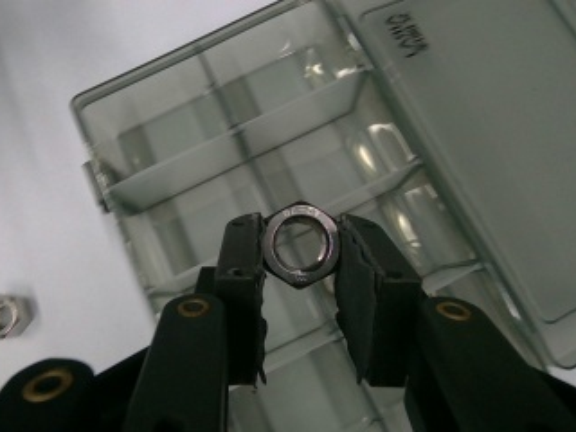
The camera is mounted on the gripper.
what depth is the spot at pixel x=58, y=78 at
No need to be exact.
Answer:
approx. 22 cm
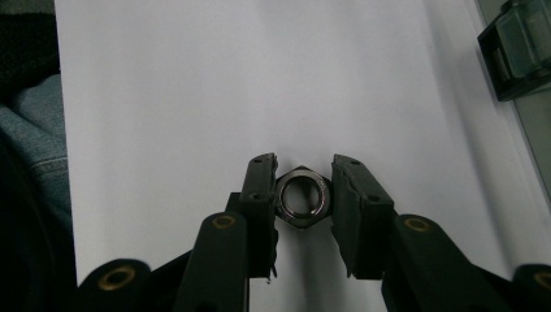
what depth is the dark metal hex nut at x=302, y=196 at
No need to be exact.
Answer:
approx. 11 cm
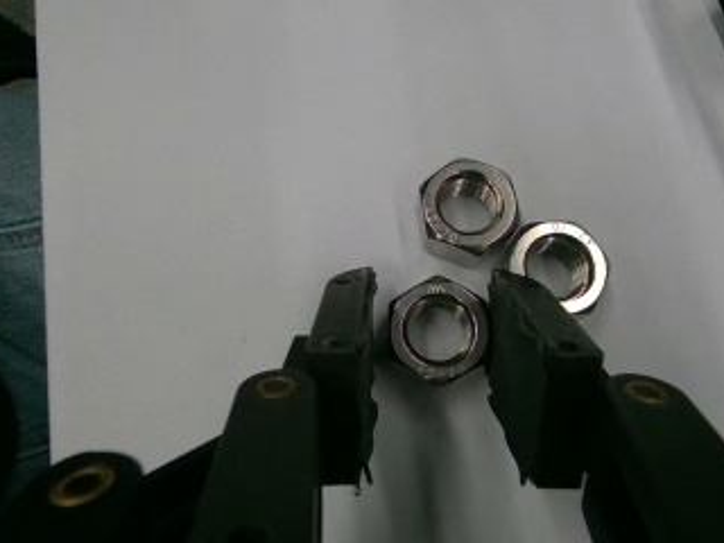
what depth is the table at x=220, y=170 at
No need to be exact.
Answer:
approx. 13 cm
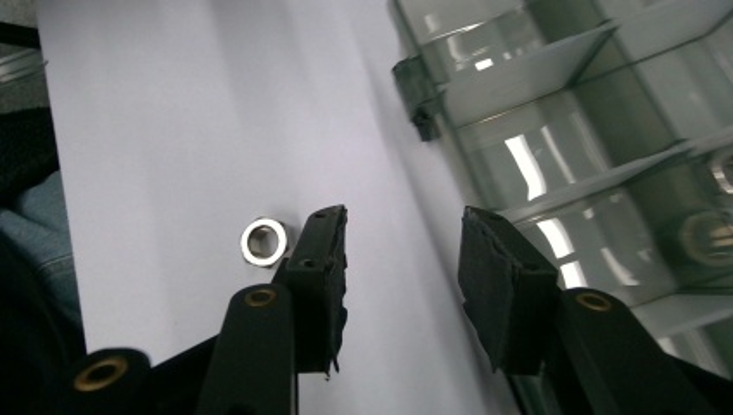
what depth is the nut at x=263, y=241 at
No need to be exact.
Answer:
approx. 17 cm
